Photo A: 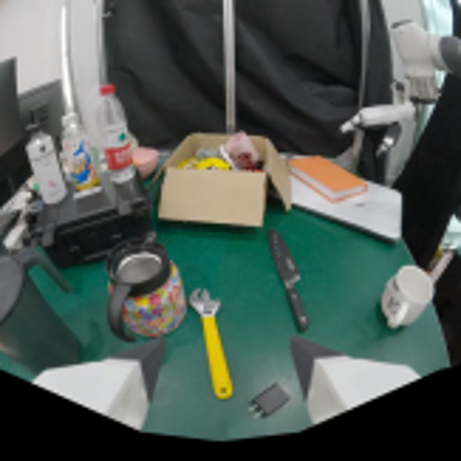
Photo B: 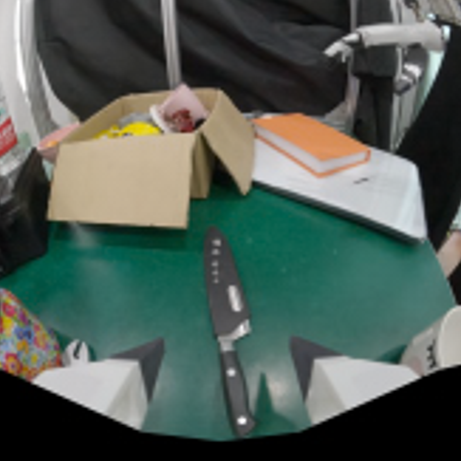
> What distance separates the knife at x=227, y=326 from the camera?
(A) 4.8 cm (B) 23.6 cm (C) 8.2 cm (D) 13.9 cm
(B)
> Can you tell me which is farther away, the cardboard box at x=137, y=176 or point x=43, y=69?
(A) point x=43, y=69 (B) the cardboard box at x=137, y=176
(A)
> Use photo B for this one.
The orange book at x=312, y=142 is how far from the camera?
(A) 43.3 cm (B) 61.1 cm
(A)
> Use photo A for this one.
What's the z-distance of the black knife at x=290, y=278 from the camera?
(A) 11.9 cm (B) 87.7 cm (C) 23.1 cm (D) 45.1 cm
(D)
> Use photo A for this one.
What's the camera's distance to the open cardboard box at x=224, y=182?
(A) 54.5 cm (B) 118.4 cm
(A)
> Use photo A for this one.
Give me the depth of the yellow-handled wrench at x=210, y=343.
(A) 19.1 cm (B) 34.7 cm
(B)
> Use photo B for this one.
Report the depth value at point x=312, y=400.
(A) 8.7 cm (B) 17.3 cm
(A)
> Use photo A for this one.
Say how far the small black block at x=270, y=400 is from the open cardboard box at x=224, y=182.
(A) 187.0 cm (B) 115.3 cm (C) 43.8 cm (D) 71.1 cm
(C)
